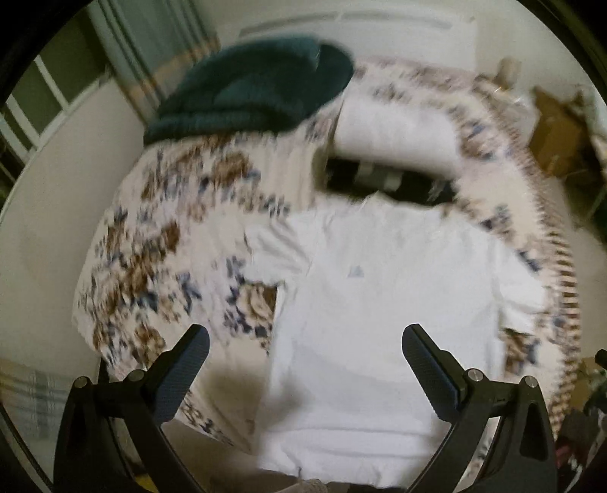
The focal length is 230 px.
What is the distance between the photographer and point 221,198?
632 mm

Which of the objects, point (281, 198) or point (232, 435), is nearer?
point (232, 435)

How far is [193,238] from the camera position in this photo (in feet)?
1.926

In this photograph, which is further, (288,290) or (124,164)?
(124,164)

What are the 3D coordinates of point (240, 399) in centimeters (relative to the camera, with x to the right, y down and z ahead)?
(-12.8, 29.2, 40.1)

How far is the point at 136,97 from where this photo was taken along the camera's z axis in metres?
0.963

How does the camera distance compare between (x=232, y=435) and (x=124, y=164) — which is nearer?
(x=232, y=435)

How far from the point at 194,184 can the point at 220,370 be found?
571 mm

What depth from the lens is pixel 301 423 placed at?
0.372 meters

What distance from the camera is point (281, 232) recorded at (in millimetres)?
544

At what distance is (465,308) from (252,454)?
569 millimetres

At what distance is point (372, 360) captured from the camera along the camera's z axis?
1.351 ft

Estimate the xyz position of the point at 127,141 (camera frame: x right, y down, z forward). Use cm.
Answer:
(-117.2, -77.1, 107.2)

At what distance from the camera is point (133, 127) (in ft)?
3.553

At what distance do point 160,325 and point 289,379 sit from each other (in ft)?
1.149

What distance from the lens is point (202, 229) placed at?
0.595m

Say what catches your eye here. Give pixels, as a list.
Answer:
- white T-shirt (379, 303)
- floral bed cover (152, 247)

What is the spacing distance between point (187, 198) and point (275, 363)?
1.833ft
